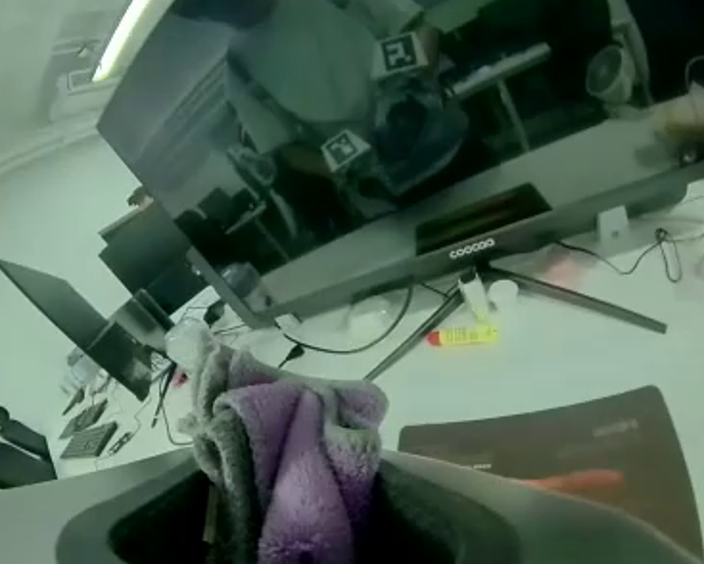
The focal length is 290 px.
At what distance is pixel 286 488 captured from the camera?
0.069 meters

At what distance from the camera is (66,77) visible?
5.407 feet

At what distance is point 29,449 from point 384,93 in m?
2.050

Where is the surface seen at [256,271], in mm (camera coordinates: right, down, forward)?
(-125, -15, 367)

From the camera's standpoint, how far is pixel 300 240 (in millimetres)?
325

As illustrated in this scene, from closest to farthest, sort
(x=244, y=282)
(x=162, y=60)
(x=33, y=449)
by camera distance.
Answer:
(x=162, y=60)
(x=244, y=282)
(x=33, y=449)

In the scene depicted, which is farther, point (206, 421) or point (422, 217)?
point (422, 217)

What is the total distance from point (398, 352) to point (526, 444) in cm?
18.4

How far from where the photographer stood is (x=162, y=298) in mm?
923

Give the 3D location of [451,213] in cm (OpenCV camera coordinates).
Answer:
(9.5, -6.4, 27.5)

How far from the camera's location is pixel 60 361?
5.633 ft

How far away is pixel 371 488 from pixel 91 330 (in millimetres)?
677

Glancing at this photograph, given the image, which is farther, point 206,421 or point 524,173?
point 524,173

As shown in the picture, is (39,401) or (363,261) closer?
(363,261)

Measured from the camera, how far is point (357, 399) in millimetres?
102

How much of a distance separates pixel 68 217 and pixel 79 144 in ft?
3.318

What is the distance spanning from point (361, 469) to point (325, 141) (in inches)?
10.09

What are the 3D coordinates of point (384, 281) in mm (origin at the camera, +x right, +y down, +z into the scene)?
(37, -1, 335)

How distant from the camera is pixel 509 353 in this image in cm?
29.6

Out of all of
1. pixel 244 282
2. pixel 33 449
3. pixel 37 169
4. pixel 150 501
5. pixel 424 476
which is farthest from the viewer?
pixel 37 169

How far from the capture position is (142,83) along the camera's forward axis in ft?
0.753

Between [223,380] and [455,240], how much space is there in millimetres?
261

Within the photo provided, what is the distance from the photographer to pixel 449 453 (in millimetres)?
238
